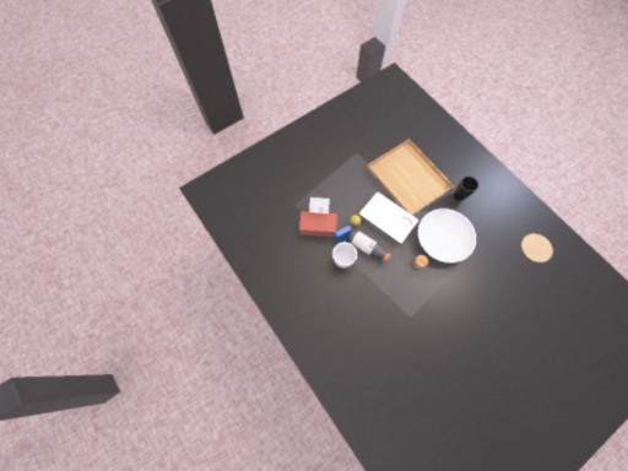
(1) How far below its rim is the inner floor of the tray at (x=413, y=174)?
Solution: 2 centimeters
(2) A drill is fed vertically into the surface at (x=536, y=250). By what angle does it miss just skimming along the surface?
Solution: 90 degrees
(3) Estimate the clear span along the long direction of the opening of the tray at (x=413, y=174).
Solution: 25 centimeters
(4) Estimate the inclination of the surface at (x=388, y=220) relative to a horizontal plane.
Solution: 0 degrees
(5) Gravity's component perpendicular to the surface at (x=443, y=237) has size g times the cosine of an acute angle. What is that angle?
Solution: 0 degrees
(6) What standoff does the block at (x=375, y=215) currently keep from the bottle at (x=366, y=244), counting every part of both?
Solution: 5 centimeters
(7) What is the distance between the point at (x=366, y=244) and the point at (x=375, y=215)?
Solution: 12 centimeters
